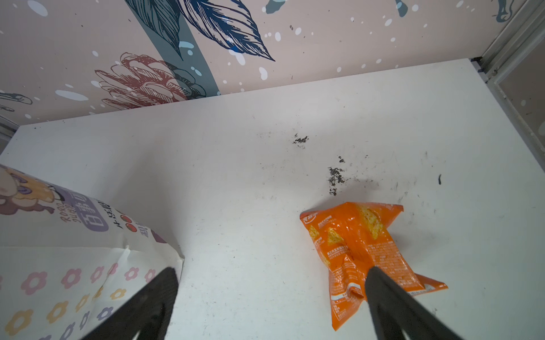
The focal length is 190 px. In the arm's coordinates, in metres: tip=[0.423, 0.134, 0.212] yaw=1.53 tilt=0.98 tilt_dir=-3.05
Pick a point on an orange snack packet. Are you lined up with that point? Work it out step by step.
Orange snack packet: at (359, 241)
Where the gripper would land if lowered vertically: (298, 277)
Gap right in the image ~ 0.078 m
Gap up in the image ~ 0.034 m
Image right, in the arm's axes = (cos(yaw), sin(yaw)) = (cos(1.53), sin(1.53)) = (0.041, 0.999)
Image up, in the arm's axes = (-sin(yaw), cos(yaw)) = (-0.999, 0.041)
Move = gap right * image right + gap up * image up = 0.078 * (0.041, 0.999) + 0.034 * (-0.999, 0.041) = (-0.031, 0.079) m
New position = tip + move = (0.423, 0.134) + (-0.031, 0.079) = (0.392, 0.213) m
Distance to move = sqrt((-0.031)**2 + 0.079**2) = 0.085 m
Lined up (within 0.02 m)? 0.085 >= 0.02, so no
